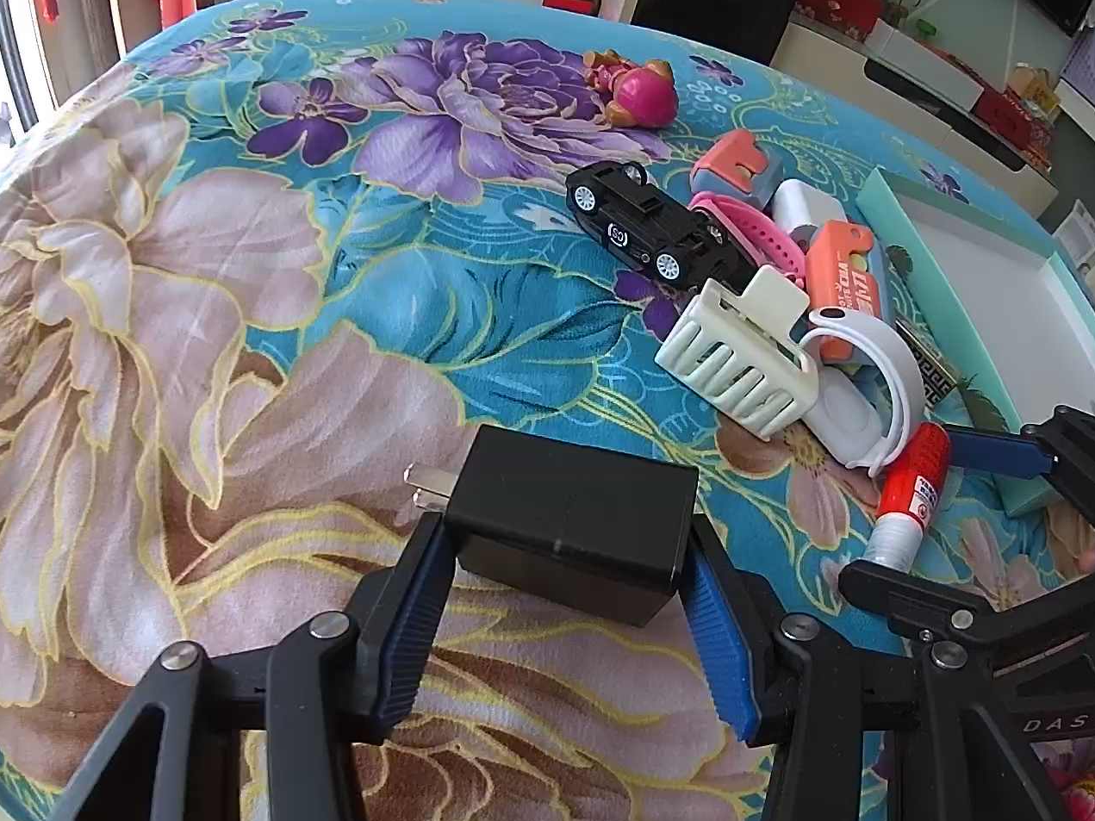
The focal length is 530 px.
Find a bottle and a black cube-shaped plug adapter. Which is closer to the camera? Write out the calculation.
Bottle: pixel (915, 479), depth ≈ 16.0 cm
Black cube-shaped plug adapter: pixel (584, 530), depth ≈ 10.2 cm
Depths: 10.2 < 16.0
Answer: black cube-shaped plug adapter
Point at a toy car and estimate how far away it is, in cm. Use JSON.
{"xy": [670, 242], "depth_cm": 19.1}
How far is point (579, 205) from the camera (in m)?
0.20
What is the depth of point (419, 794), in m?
0.10
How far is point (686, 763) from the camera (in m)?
0.11
